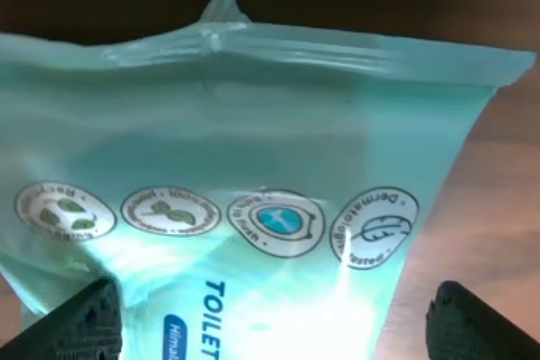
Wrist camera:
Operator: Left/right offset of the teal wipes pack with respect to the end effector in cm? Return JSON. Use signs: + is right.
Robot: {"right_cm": -0.8}
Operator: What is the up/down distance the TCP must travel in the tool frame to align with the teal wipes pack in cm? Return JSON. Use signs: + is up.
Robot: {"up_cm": 3.6}
